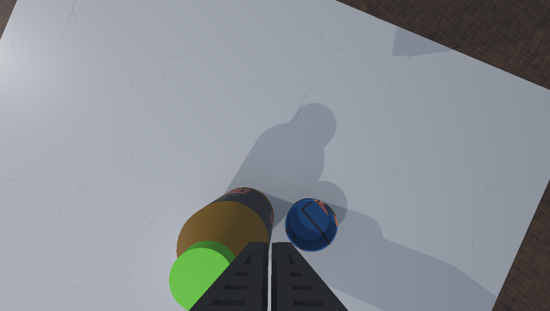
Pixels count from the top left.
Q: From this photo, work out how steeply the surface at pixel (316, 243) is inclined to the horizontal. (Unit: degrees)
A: 85°
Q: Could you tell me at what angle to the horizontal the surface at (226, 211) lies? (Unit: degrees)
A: 66°
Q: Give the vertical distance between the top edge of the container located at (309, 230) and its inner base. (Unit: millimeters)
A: 26 mm
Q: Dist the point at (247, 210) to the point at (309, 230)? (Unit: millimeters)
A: 120 mm
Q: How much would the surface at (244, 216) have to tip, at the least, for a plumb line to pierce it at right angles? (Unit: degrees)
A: 66°
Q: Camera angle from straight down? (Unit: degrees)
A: 2°
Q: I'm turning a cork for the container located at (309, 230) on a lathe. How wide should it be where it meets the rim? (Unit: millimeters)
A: 41 mm
